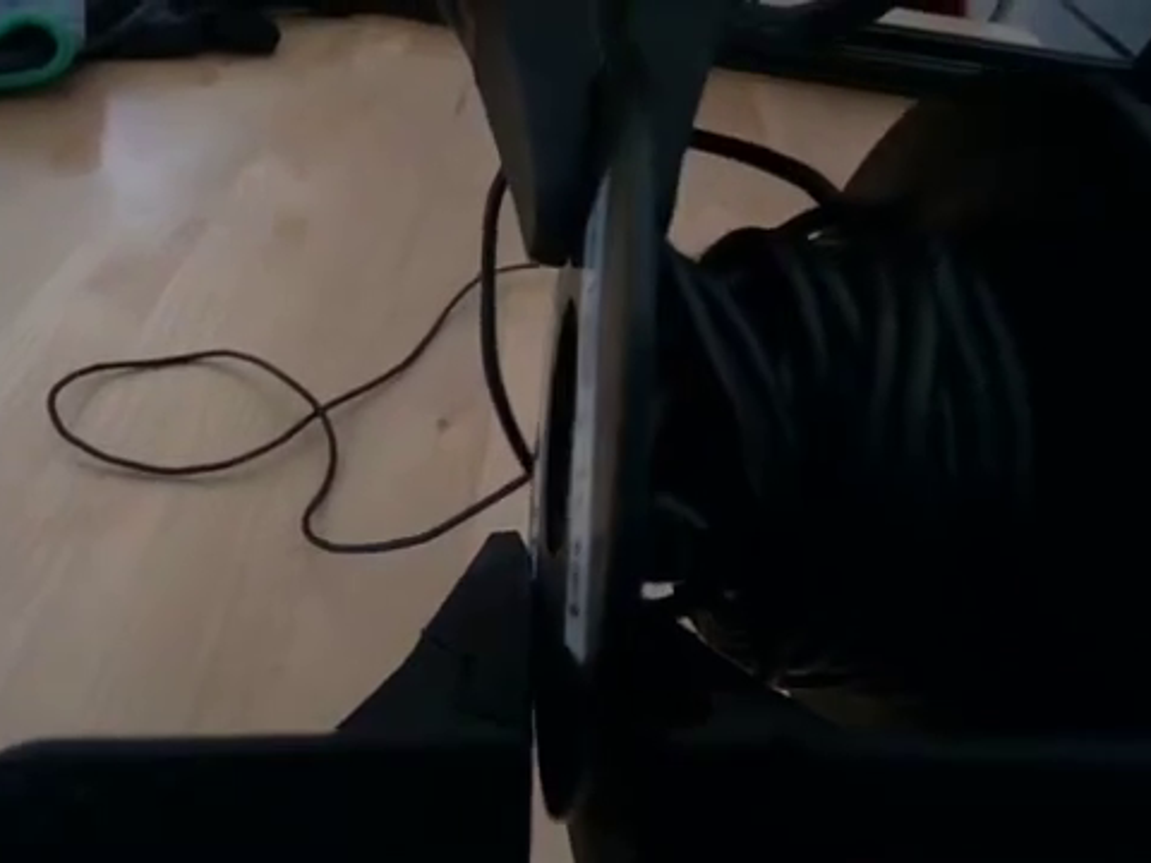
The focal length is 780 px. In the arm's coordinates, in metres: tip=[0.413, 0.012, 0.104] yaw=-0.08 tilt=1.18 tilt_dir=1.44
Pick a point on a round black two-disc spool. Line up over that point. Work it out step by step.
Round black two-disc spool: pixel (1034, 169)
Going straight down, the gripper lands at: (539, 573)
Error right in the picture: about 0.049 m
Error up in the picture: about 0.019 m
Picture right, in the arm's axes = (cos(yaw), sin(yaw)) = (cos(-0.08), sin(-0.08)) = (0.997, -0.080)
Picture up, in the arm's axes = (-sin(yaw), cos(yaw)) = (0.080, 0.997)
Move = error right * picture right + error up * picture up = 0.049 * (0.997, -0.080) + 0.019 * (0.080, 0.997) = (0.050, 0.015) m
Target = tip + move = (0.413, 0.012) + (0.050, 0.015) = (0.463, 0.027) m
Length of the move = sqrt(0.050^2 + 0.015^2) = 0.052 m
Lined up to begin with (within 0.02 m)? 0.052 >= 0.02, so no
